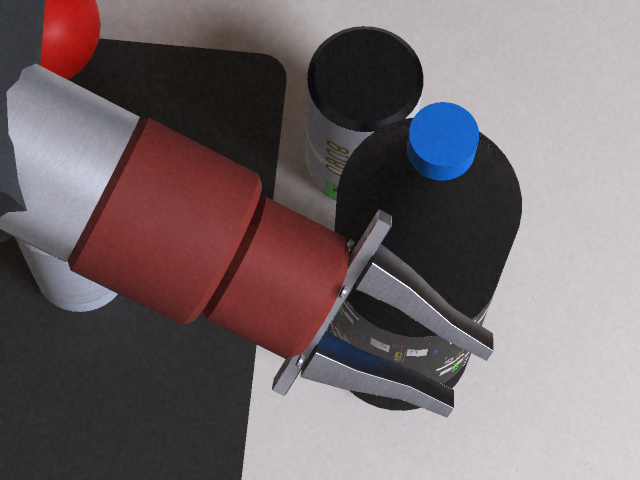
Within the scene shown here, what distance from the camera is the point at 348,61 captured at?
35.46 inches

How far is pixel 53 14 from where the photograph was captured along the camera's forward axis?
0.97 meters

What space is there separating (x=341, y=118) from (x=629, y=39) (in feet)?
0.83

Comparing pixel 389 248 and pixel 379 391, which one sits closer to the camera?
pixel 379 391

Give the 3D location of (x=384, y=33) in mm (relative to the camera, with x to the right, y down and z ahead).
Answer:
(37, -118, 907)

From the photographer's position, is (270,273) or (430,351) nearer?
(270,273)

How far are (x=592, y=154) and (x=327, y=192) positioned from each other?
0.567ft

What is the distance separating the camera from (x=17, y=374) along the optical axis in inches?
37.80

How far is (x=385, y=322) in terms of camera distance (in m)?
0.80

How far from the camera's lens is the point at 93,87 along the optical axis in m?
1.03

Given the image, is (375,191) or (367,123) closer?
(375,191)

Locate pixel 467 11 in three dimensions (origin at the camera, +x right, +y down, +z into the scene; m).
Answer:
(0.097, -0.151, 1.050)

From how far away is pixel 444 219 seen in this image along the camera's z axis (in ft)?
2.33

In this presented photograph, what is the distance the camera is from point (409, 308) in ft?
1.94

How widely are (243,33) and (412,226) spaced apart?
0.36 metres

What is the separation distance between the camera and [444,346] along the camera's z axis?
0.84 m

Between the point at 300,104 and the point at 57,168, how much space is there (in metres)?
0.48
